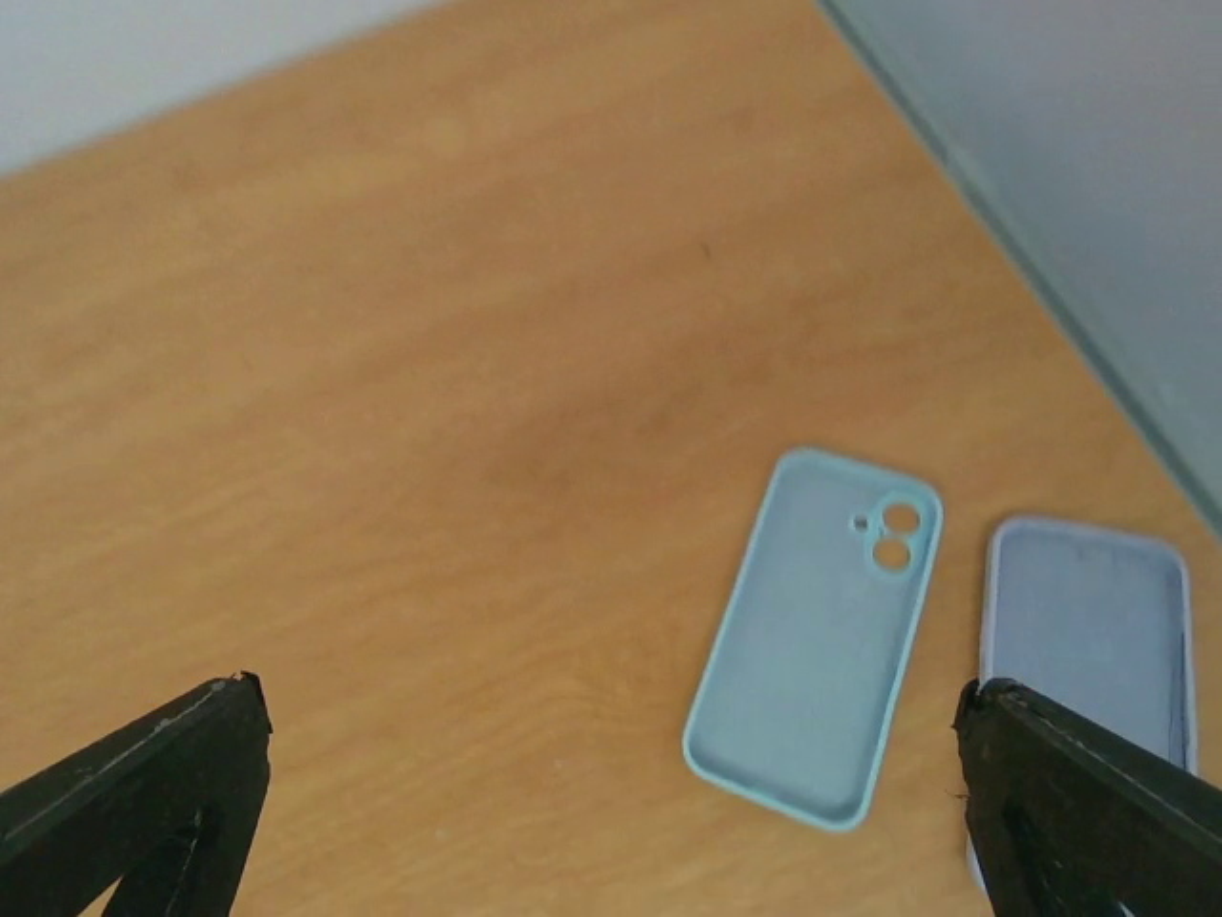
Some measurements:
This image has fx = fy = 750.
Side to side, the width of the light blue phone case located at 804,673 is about 7.7cm.
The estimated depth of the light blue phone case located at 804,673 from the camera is 32.1cm.
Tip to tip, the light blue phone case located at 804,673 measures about 15.6cm.
